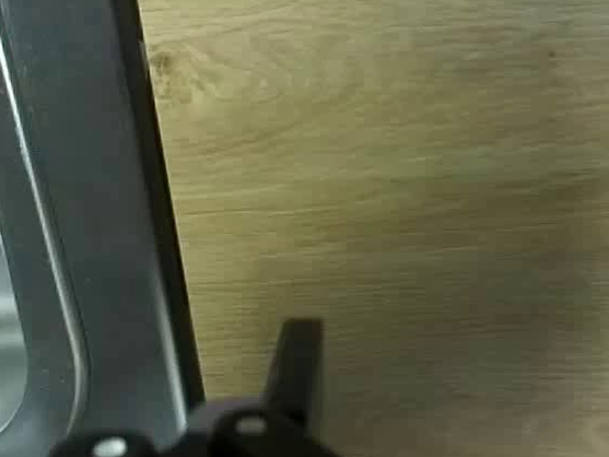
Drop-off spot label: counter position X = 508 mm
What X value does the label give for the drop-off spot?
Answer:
The label gives an X value of 508 mm.
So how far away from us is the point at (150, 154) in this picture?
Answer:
33.3 cm
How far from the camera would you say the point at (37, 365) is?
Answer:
37.6 cm
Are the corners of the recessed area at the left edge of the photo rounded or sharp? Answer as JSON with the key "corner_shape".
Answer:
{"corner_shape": "rounded"}
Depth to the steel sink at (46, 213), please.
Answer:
35.0 cm
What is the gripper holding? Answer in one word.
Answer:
Nothing
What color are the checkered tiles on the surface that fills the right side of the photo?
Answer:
That surface isn't checkered tile; it has a light brown wood-grain look.
